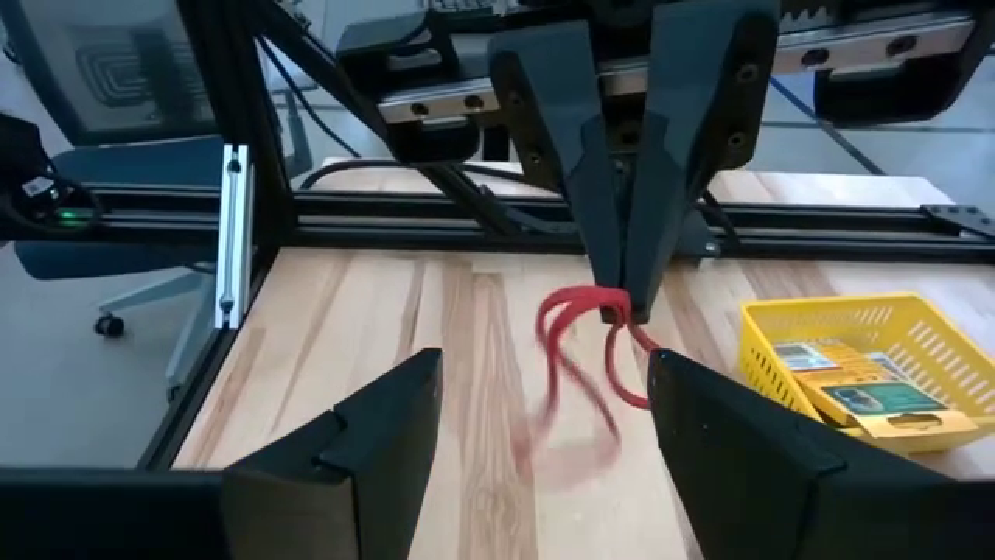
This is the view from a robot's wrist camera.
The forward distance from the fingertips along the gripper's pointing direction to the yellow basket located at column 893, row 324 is 26.6cm.
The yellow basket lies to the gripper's right.
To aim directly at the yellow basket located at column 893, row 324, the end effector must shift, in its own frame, down.
